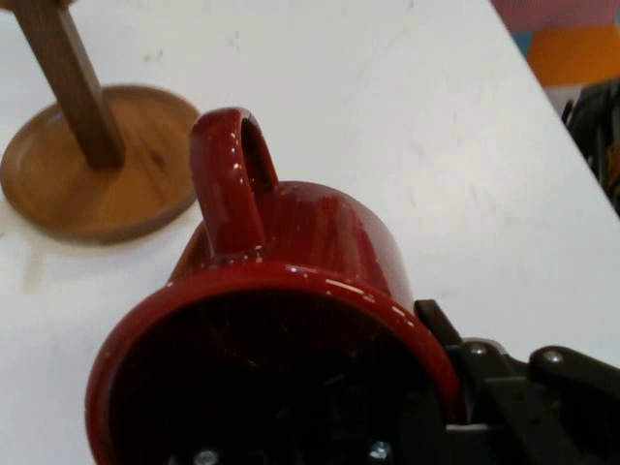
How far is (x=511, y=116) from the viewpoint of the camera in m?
0.445

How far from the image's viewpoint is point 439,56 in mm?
494

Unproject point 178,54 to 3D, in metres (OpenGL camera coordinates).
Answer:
(-0.115, 0.155, -0.516)

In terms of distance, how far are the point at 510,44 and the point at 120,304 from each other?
0.376 m

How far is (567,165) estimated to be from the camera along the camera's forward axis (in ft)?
1.353

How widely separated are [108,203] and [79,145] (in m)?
0.042

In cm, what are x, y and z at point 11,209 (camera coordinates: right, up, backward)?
(-21.1, 1.6, -41.7)

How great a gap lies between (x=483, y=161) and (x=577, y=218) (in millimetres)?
74

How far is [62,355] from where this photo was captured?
1.138 ft

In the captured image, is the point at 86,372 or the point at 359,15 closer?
the point at 86,372

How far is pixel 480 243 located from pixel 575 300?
0.211 feet

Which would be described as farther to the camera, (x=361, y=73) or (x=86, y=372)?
(x=361, y=73)

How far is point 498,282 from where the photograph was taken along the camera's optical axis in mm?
358

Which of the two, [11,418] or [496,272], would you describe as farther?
[496,272]

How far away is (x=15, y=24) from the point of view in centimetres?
55.5

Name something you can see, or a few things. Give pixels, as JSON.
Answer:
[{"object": "mug", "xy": [281, 369]}]

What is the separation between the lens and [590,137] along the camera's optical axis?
0.805 m

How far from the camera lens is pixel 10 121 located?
1.550 feet
